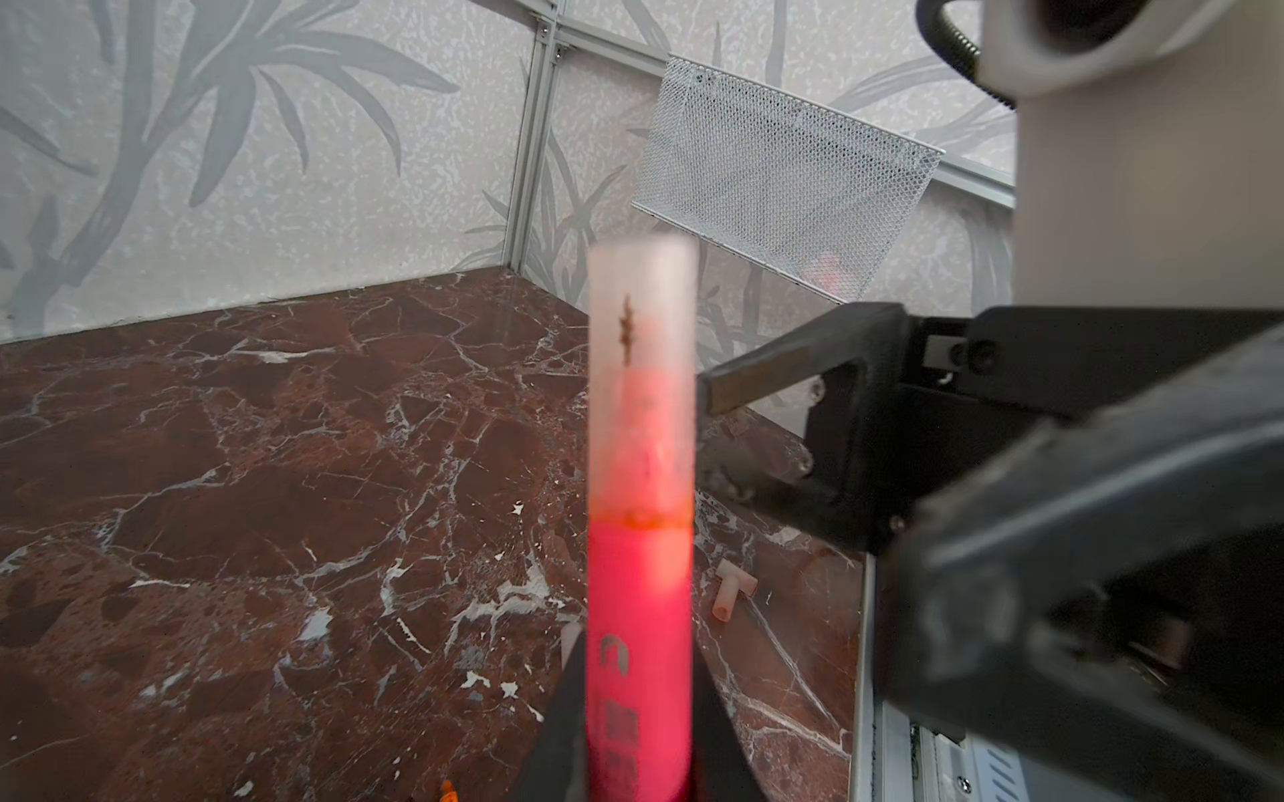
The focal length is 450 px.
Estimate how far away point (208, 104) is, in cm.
43.7
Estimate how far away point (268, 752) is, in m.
0.226
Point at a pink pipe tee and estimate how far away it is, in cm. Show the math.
Location: (726, 597)
Endpoints: (712, 615), (742, 569)
Size in the image = sqrt((742 - 712)**2 + (615 - 569)**2) = 55 px
True size ~ 4.9 cm
Distance from the camera = focal length * true size / size in the image = 450 * 4.9 / 55 = 40.1 cm
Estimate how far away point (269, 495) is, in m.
0.334
